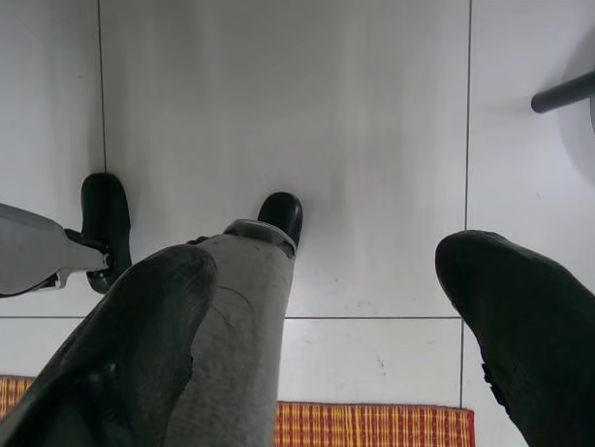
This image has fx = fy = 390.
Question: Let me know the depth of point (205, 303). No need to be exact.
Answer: 10 cm

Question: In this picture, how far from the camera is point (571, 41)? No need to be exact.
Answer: 58 cm

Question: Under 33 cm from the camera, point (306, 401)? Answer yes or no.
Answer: no

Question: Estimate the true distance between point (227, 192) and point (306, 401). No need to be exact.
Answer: 35 cm

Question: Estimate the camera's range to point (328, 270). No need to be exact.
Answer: 60 cm

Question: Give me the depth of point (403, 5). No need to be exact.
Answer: 58 cm

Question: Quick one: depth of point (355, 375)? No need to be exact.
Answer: 62 cm

